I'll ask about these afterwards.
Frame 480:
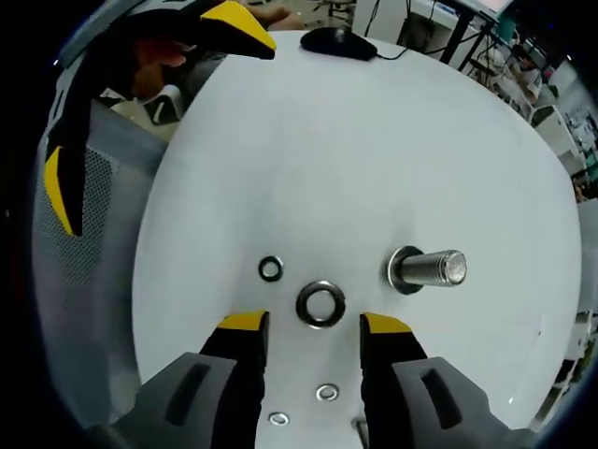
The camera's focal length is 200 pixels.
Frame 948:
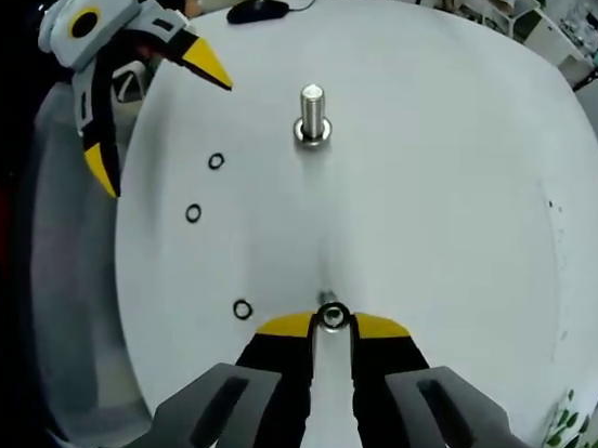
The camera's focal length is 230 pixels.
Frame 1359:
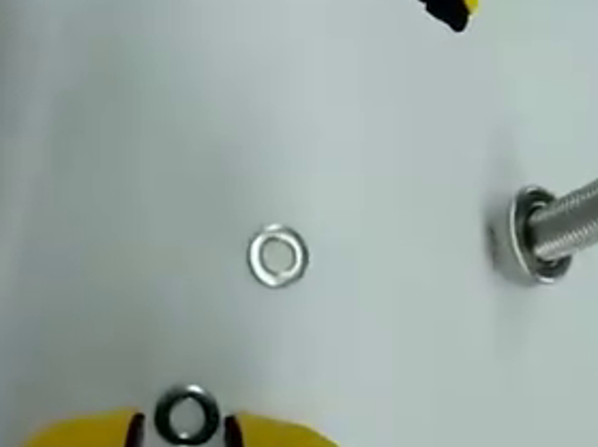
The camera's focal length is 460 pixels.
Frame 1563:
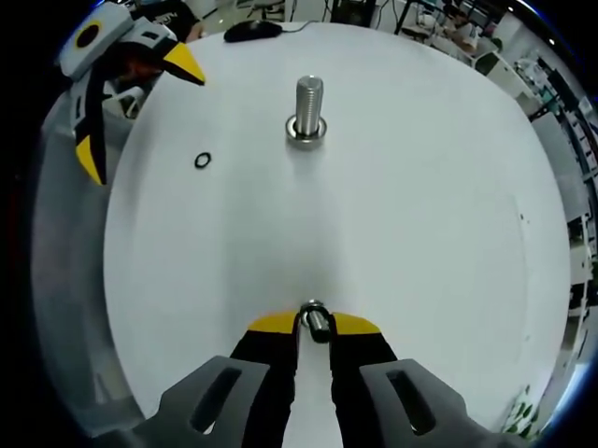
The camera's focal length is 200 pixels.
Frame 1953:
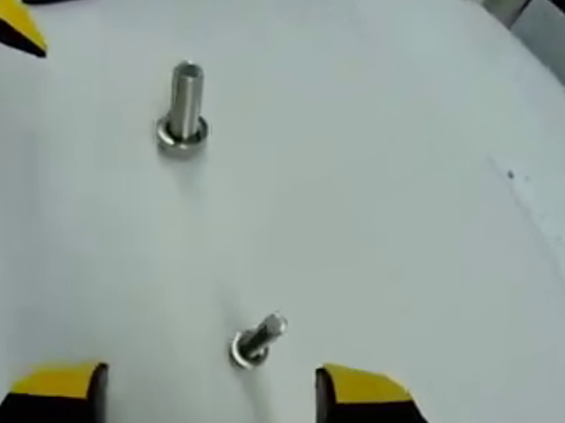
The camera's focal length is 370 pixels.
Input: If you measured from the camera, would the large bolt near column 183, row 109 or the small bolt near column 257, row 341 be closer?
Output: small bolt
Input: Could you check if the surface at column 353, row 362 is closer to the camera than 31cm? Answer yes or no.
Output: Yes.
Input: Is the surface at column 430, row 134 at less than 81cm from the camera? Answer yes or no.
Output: Yes.
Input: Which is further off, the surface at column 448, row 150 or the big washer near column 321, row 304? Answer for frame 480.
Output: surface at column 448, row 150
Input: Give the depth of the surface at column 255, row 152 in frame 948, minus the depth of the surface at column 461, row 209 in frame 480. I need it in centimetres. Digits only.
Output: 6.8
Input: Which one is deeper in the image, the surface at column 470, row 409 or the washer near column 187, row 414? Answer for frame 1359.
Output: surface at column 470, row 409
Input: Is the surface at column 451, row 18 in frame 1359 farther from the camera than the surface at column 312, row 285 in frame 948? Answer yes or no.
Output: No.
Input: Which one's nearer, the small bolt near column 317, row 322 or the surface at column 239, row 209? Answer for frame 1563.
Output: small bolt near column 317, row 322
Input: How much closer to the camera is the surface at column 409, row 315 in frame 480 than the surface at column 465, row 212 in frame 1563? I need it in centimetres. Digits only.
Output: 3.3
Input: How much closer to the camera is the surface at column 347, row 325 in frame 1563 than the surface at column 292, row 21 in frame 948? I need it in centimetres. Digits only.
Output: 17.9
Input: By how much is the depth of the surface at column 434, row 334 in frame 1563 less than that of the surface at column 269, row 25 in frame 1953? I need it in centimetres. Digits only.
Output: 25.7
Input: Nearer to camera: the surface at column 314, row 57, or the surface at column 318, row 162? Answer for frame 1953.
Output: surface at column 318, row 162
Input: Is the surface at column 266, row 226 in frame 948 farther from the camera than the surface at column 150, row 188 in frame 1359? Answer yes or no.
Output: Yes.
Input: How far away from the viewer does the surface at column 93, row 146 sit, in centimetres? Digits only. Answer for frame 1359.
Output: 13.6
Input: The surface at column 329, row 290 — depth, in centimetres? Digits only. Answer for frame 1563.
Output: 14.4
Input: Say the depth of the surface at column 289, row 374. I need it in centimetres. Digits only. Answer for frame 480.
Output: 12.5
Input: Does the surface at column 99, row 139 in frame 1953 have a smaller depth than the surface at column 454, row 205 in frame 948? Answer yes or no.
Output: No.
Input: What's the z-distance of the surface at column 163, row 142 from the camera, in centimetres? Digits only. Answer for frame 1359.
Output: 14.3
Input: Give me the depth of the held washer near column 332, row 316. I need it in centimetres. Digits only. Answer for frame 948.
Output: 12.8
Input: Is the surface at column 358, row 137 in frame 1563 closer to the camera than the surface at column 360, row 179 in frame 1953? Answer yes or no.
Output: Yes.
